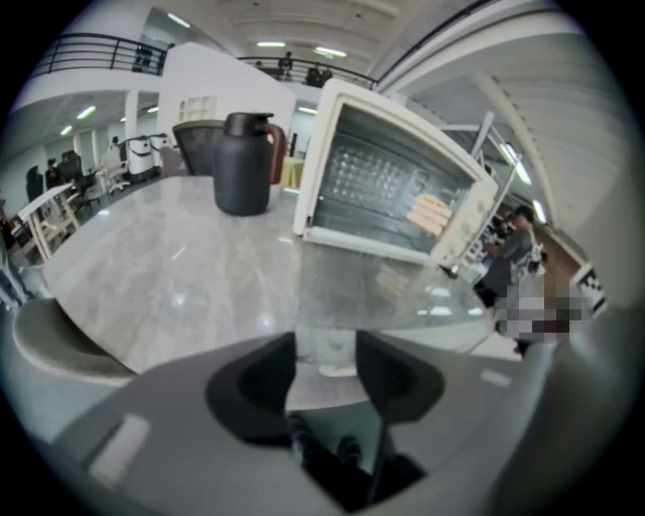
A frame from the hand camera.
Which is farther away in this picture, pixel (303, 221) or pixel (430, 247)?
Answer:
Pixel (430, 247).
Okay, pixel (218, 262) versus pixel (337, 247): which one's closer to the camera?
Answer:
Pixel (218, 262).
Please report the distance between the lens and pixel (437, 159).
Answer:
22.6 cm.
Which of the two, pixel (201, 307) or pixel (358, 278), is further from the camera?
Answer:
Pixel (358, 278).
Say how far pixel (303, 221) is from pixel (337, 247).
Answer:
9.0 cm.
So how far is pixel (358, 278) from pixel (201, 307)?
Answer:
23.0 cm.
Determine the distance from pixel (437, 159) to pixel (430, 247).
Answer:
20.7 cm.
